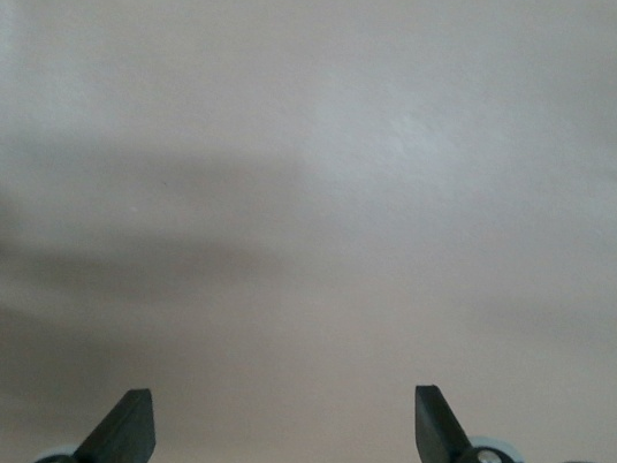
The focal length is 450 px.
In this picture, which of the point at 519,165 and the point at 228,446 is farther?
the point at 228,446

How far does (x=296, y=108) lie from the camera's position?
418mm

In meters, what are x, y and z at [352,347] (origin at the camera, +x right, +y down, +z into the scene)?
(0.046, 0.121, 0.464)

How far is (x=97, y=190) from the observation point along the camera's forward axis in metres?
0.430

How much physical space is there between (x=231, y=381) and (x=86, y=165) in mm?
261

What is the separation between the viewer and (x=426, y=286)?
1.485ft

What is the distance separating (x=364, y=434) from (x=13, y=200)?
1.413 feet

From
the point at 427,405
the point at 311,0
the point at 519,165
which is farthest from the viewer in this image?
the point at 519,165

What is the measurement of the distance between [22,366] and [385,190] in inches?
16.29

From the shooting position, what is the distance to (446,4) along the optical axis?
0.402m

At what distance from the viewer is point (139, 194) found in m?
0.431

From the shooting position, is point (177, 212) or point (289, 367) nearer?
point (177, 212)

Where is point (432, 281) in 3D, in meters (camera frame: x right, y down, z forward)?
(0.126, 0.051, 0.451)

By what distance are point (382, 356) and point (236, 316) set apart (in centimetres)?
15.8

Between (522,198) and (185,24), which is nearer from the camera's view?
(185,24)

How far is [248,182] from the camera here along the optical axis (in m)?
0.431

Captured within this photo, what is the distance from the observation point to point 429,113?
420 millimetres

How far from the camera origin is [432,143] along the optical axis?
0.426m

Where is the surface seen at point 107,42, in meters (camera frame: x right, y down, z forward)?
(-0.183, -0.172, 0.405)

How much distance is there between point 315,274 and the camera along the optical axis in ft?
1.472

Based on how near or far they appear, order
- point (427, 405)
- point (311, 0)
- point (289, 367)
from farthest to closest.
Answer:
point (289, 367) > point (311, 0) > point (427, 405)

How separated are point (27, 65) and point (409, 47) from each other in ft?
1.151

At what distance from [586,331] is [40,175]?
575 mm
